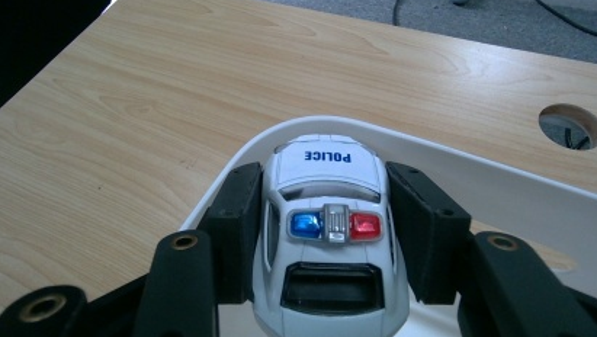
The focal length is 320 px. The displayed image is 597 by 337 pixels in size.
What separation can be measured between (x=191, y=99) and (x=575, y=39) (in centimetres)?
148.5

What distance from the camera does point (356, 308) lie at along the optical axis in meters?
0.073

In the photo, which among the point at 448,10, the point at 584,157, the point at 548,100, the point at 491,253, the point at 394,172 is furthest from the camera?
the point at 448,10

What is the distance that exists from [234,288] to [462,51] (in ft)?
1.147

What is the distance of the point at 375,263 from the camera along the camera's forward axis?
0.075m

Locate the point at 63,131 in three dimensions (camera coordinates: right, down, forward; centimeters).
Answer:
(-24.3, -3.8, 32.2)

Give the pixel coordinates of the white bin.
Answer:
(488,186)

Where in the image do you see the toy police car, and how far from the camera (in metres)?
[330, 237], 0.075 metres

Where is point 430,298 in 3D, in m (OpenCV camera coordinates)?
(0.032, 0.032, 0.077)

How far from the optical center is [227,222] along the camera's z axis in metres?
0.071

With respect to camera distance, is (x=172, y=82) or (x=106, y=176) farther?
(x=172, y=82)

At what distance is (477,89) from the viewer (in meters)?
0.303

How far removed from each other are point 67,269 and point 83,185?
0.077m

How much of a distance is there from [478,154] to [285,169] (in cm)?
23.9

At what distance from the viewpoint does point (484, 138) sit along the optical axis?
277 mm

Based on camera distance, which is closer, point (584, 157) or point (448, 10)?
point (584, 157)

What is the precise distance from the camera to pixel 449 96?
30.3cm

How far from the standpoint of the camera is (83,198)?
28.1 centimetres

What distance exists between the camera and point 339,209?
78 mm
